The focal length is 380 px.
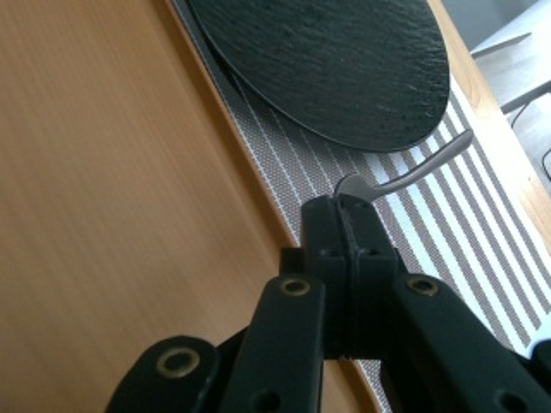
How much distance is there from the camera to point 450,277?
246 millimetres

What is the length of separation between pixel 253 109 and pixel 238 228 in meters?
0.070

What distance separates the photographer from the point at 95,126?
16.6 cm

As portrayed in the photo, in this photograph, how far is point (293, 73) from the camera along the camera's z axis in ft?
0.704

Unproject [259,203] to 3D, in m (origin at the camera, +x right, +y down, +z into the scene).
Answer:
(-0.008, -0.001, 0.186)

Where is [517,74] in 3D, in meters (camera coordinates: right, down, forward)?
(1.105, -0.602, 1.625)

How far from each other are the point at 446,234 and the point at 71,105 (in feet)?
0.774

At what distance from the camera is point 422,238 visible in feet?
0.802

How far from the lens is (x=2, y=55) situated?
0.158m

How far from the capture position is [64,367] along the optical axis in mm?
138

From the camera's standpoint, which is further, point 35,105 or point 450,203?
point 450,203

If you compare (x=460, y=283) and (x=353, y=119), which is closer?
(x=353, y=119)

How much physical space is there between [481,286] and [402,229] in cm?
8.3

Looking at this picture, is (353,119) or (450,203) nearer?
(353,119)

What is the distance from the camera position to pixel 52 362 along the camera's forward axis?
136 millimetres

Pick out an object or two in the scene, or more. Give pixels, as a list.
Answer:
- metal utensil (405, 176)

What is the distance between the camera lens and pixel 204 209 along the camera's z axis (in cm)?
17.7

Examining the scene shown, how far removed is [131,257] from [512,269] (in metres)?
0.282
